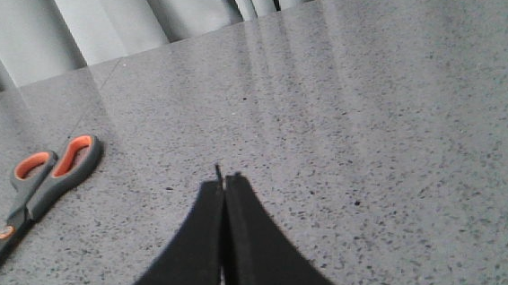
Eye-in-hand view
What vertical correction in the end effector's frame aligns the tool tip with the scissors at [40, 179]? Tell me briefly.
It's 0.117 meters down.

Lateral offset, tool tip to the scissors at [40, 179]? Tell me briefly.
Something like 0.145 meters left.

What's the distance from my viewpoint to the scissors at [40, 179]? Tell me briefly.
Roughly 0.351 meters from the viewpoint.

